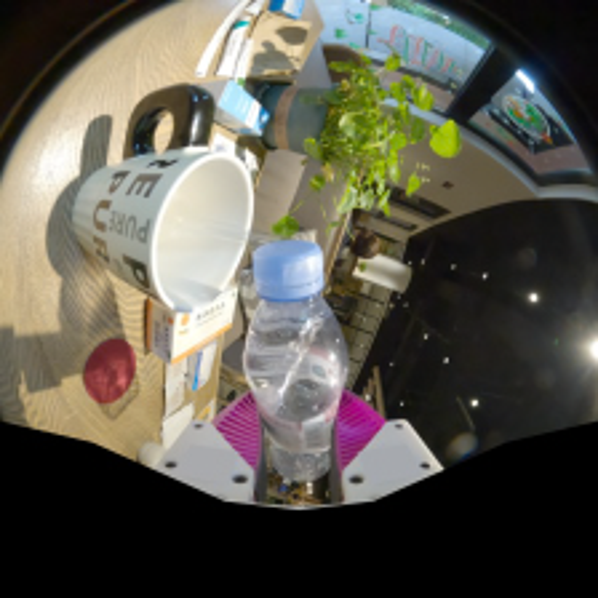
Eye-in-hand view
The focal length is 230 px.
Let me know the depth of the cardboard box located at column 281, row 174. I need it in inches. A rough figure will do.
38
